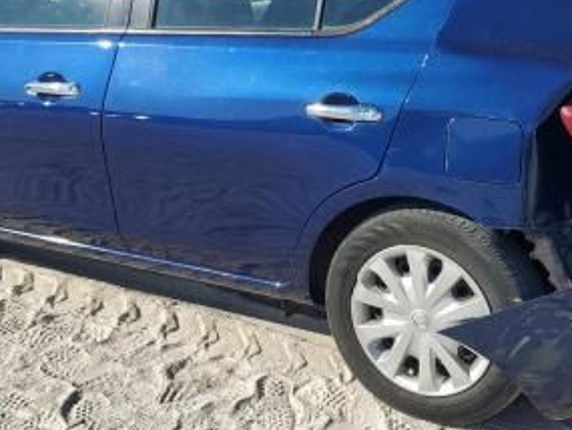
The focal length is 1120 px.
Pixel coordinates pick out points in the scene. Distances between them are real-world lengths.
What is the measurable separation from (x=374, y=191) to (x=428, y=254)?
25 cm

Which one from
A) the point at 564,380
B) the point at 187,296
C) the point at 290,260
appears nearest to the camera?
the point at 564,380

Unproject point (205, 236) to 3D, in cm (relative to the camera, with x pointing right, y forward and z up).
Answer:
(-28, 395, -7)

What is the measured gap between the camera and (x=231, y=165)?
148 inches

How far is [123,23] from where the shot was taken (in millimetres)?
4049

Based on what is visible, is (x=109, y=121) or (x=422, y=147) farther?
(x=109, y=121)

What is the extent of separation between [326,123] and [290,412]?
988 mm

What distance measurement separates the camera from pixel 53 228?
4.41 meters

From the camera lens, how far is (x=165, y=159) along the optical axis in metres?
3.91

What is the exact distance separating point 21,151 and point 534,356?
214 cm

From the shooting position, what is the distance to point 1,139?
172 inches

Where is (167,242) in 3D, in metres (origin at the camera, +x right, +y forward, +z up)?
(-0.43, 4.07, -0.10)

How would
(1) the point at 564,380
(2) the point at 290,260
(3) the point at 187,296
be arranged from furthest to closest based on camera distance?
(3) the point at 187,296
(2) the point at 290,260
(1) the point at 564,380

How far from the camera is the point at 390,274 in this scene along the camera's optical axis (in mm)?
3534

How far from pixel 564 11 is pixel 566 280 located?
2.59 ft

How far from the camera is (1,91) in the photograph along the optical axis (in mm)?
4292

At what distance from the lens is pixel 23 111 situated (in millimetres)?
4231

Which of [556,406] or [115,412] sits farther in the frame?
[115,412]

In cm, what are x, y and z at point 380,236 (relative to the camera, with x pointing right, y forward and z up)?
(29, 350, -6)

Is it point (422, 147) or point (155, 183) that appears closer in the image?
point (422, 147)

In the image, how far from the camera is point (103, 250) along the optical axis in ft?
14.2

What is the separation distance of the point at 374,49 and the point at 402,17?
0.44 feet

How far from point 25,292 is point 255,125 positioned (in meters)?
1.68
